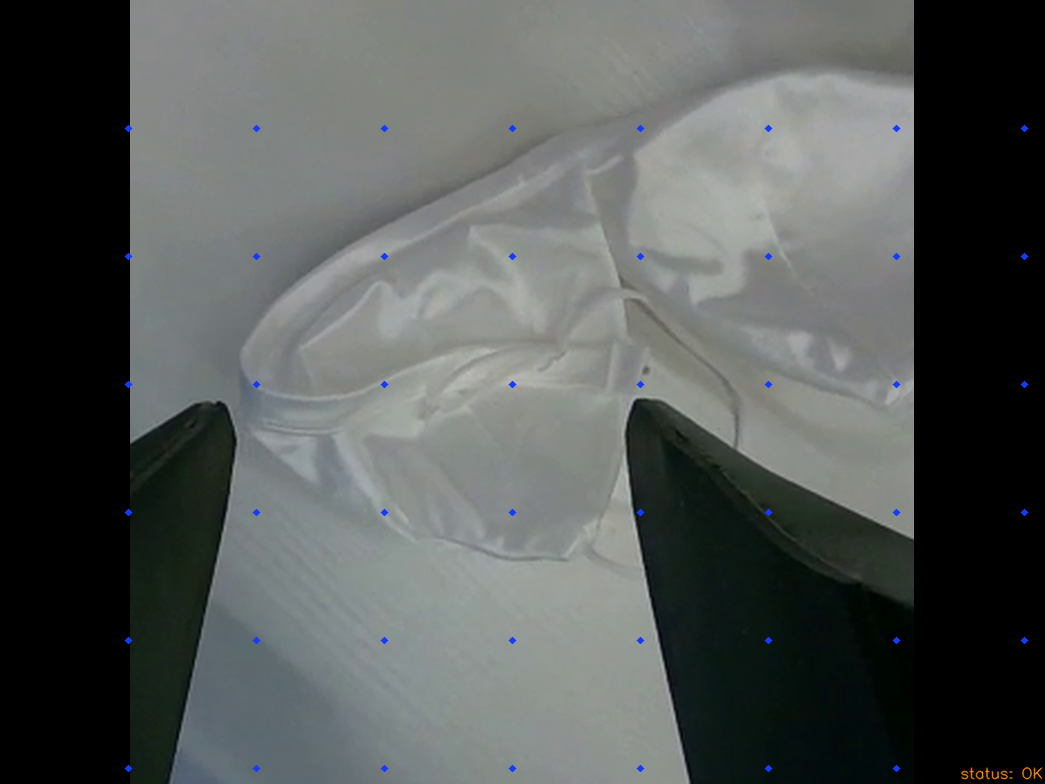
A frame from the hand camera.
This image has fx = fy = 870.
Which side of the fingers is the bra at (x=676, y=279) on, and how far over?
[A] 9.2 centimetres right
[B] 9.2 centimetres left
[A] 9.2 centimetres right

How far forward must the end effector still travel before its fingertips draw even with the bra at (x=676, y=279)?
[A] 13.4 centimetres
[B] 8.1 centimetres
[A] 13.4 centimetres

